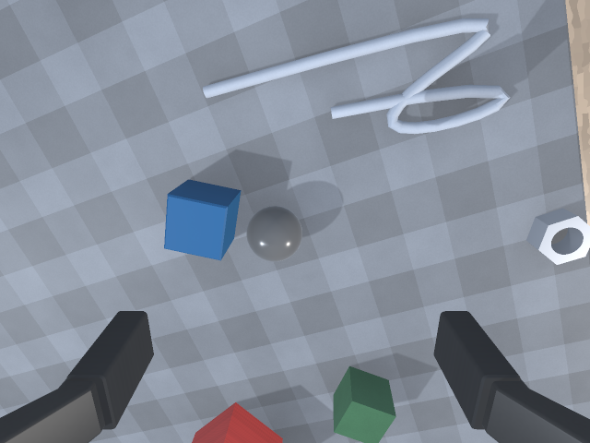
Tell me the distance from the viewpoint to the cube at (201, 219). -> 0.190 m.
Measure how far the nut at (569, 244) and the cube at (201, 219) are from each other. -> 0.206 m.
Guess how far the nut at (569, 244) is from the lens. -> 0.204 m.
